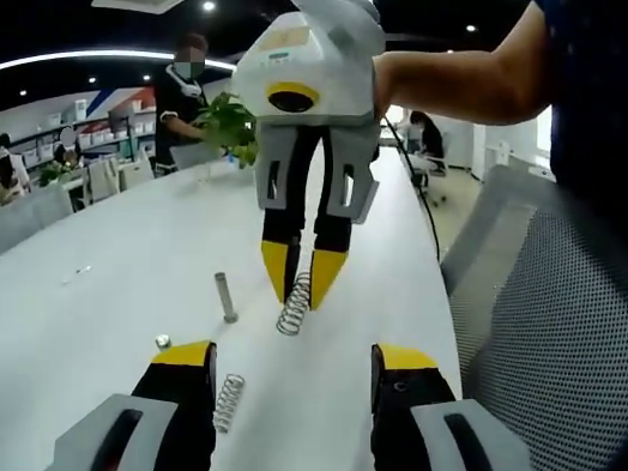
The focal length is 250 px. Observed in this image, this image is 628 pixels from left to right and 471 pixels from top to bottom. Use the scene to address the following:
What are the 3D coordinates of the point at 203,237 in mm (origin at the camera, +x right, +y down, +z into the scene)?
(-206, 5, 442)

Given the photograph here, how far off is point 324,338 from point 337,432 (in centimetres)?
9.8

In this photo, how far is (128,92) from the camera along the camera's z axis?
329.7 cm

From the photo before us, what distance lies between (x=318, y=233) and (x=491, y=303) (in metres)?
0.23

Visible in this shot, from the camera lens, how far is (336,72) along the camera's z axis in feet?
0.32

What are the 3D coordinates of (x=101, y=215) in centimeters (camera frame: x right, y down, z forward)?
(-70.3, -6.2, 62.3)

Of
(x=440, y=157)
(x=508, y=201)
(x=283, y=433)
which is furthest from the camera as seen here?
(x=440, y=157)

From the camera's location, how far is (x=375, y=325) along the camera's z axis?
0.793ft

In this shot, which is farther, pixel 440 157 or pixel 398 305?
pixel 440 157

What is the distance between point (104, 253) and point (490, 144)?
4794 millimetres

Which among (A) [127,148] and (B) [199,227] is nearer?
(B) [199,227]

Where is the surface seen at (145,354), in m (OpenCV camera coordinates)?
(-0.166, 0.122, 0.193)

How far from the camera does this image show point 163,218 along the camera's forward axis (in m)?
0.56

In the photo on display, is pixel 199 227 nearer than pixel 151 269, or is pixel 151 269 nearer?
pixel 151 269

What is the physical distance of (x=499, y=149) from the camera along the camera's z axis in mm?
2999

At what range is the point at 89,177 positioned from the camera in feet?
5.88

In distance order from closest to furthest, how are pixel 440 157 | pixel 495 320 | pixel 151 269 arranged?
pixel 495 320 → pixel 151 269 → pixel 440 157

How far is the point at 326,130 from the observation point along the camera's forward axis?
0.16 metres

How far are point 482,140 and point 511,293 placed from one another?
4765 mm

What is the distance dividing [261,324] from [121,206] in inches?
30.76

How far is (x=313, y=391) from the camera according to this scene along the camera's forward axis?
0.18 m

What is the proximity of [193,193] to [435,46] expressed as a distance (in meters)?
5.02

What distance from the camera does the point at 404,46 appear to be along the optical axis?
364.7 cm
